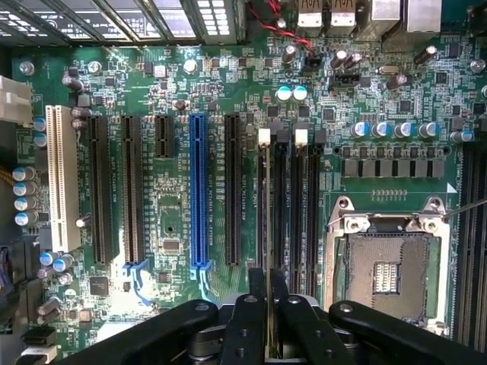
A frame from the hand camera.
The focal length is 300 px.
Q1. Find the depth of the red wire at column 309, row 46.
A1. 157 mm

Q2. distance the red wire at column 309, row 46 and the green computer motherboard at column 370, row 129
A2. 63 mm

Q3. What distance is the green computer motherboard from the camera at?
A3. 181 mm

